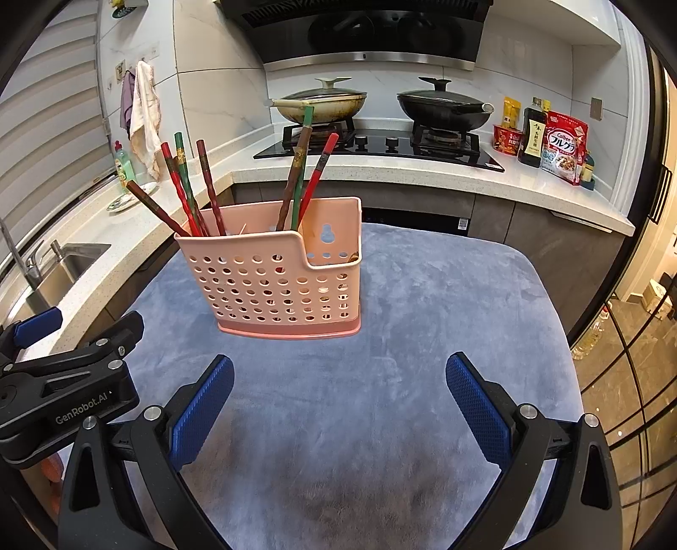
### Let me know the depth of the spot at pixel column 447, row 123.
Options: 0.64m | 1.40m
0.64m

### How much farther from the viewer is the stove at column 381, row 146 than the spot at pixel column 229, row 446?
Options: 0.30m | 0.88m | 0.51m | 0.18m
0.51m

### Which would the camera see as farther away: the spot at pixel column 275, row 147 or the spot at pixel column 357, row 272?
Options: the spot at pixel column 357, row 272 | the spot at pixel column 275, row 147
the spot at pixel column 275, row 147

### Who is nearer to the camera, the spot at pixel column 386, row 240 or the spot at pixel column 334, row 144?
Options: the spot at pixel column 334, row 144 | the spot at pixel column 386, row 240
the spot at pixel column 334, row 144

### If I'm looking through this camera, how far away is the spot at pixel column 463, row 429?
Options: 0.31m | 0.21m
0.21m

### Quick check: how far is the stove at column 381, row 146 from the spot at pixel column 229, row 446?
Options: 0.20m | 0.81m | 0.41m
0.81m

